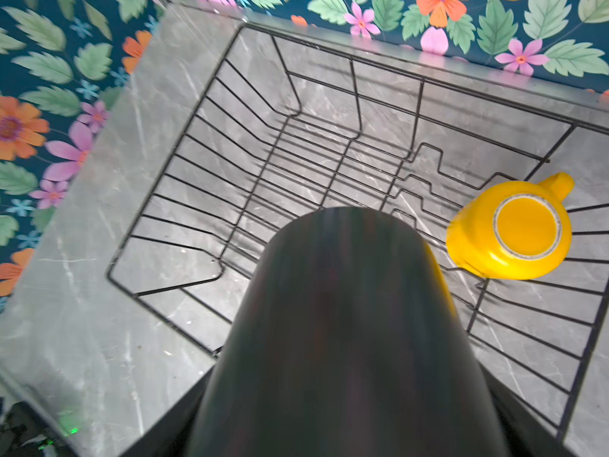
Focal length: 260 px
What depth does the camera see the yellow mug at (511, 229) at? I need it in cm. About 18 cm
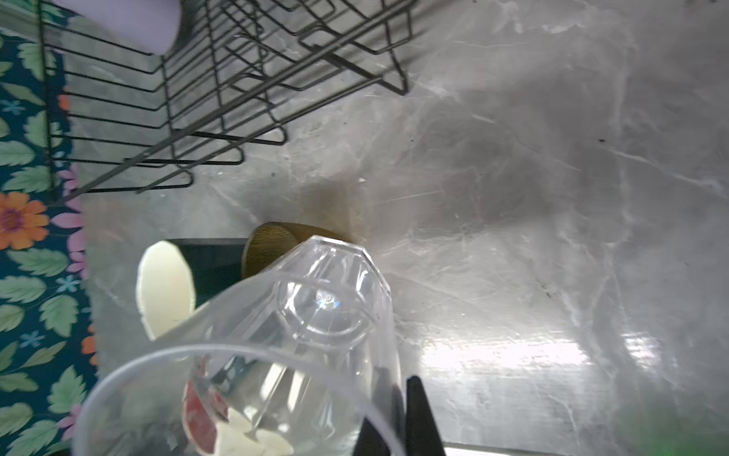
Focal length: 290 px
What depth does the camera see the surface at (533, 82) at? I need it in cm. About 20 cm
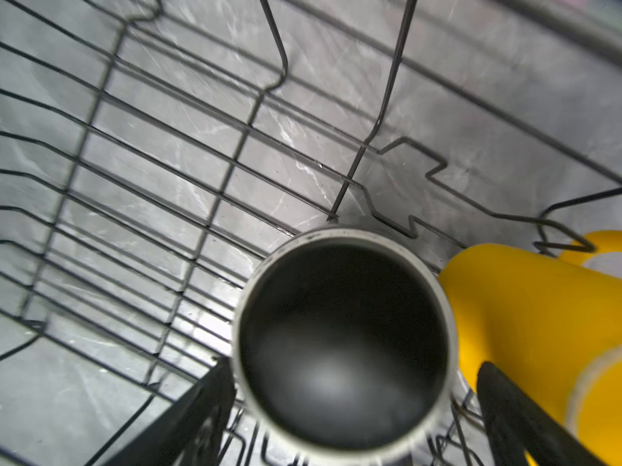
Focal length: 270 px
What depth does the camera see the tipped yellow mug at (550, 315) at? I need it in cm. About 9 cm
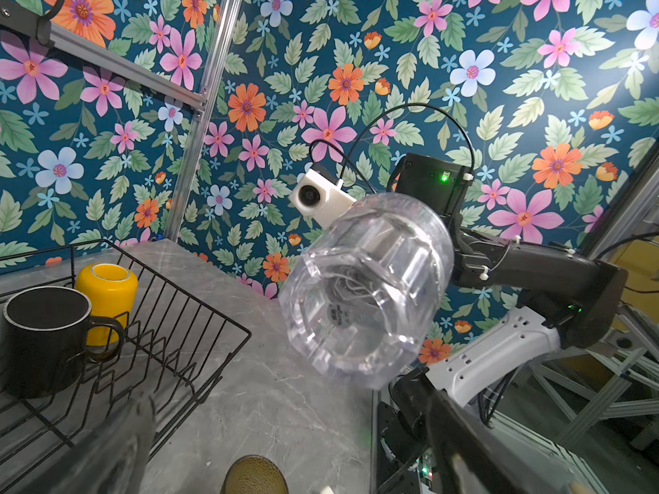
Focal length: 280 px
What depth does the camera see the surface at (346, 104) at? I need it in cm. About 72 cm
